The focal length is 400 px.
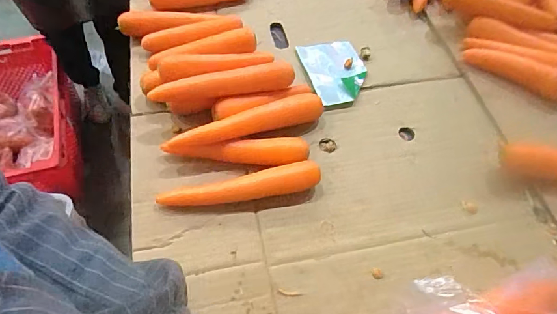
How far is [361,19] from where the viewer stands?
70.2 cm

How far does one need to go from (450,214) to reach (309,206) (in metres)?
0.179

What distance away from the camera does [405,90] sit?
2.045 ft

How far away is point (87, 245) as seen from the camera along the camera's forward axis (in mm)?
292

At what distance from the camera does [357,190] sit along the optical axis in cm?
51.6

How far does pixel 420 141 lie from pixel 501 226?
0.151 meters

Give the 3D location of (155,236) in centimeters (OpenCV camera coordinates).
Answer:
(-14.5, 9.3, 46.7)

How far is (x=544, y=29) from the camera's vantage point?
632mm

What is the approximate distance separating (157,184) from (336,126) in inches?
10.28

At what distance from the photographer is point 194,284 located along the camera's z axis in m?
0.437

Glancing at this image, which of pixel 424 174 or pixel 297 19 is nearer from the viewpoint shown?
pixel 424 174

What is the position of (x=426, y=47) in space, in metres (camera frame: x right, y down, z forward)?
(0.255, -0.188, 0.681)

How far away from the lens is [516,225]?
0.494 metres

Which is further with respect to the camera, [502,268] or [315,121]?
[315,121]

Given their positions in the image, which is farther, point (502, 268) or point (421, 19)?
point (421, 19)

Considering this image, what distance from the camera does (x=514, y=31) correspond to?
2.067ft

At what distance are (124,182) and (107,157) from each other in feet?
0.416

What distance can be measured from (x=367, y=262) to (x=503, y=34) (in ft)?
1.450

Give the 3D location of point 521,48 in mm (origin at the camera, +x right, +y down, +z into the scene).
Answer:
(383, -171, 624)

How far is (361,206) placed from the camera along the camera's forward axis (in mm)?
503

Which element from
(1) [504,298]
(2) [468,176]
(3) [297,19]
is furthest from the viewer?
(3) [297,19]

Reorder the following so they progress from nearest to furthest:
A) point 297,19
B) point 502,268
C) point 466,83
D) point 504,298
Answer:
point 504,298
point 502,268
point 466,83
point 297,19

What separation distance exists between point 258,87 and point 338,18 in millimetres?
259
